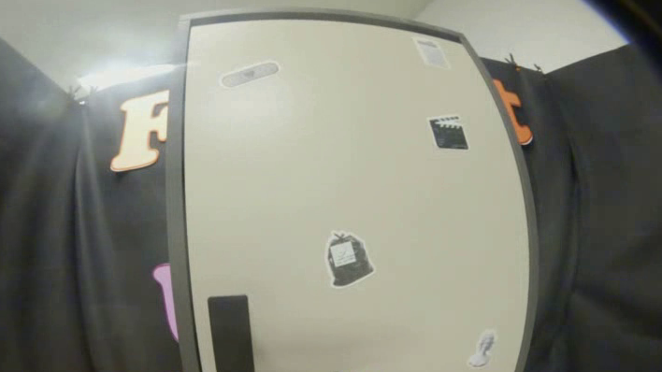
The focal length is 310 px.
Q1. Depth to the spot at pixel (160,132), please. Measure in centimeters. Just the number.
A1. 78.9

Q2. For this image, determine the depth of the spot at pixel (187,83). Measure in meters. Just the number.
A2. 0.256

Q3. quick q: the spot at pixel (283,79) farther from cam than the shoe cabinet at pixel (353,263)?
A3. Yes.

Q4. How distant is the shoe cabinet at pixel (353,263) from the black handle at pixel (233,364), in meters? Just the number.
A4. 0.137

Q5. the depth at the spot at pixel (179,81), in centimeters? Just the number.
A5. 25.5

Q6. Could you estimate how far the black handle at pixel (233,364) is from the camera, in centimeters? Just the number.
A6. 19.3

